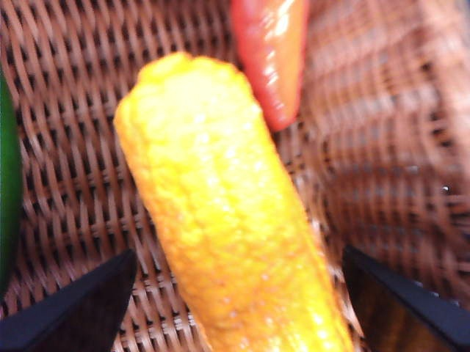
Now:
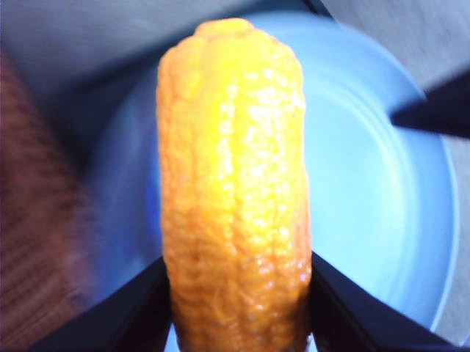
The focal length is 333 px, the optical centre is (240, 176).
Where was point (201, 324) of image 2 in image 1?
moved
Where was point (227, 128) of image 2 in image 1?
moved
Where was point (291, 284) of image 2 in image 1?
moved
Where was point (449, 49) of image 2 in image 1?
out of view
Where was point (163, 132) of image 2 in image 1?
moved
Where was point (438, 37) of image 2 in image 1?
out of view
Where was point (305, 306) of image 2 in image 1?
on the gripper
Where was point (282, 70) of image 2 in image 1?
moved
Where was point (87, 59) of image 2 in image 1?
out of view
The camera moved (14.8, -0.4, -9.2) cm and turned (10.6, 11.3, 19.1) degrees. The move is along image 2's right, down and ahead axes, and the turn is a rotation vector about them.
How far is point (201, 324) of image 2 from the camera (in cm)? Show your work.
Match in image 1: it moved, so can't triangulate
Depth ≈ 8.8 cm
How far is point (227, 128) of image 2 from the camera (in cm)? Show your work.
Match in image 1: it moved, so can't triangulate
Depth ≈ 8.6 cm
